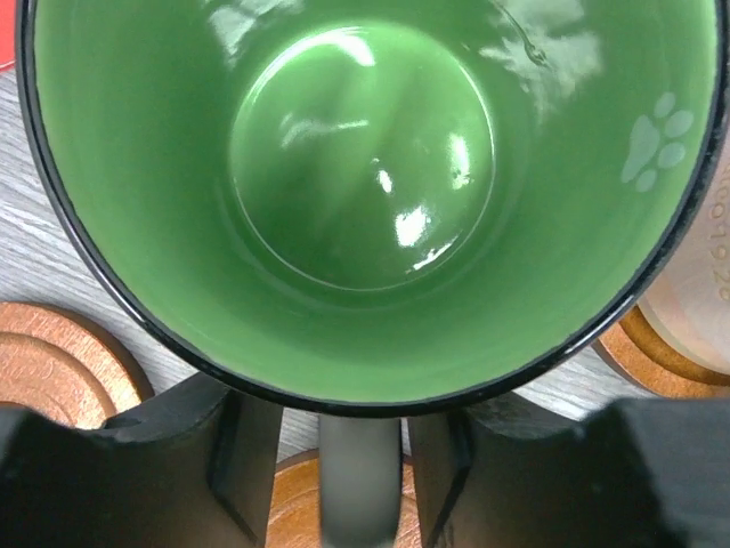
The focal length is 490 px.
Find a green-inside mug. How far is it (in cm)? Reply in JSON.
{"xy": [376, 187], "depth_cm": 14.6}
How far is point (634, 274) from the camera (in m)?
0.073
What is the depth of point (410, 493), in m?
0.169
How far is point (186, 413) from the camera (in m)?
0.081
